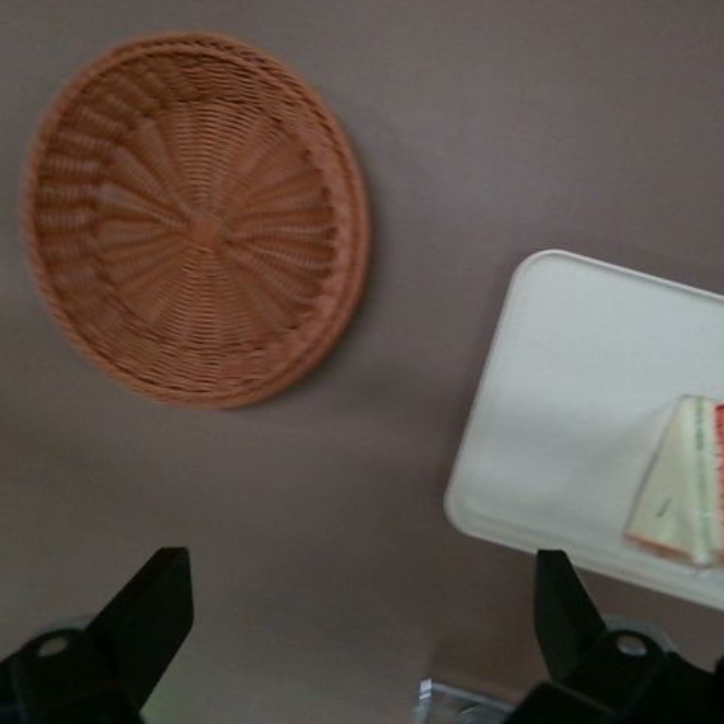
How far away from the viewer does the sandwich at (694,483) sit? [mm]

513 mm.

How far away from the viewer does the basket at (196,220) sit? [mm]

513 mm.

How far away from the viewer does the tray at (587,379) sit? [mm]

508 mm.

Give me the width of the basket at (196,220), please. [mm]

Around 292 mm across.

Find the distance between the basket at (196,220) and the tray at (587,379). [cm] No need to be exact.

The distance is about 37 cm.

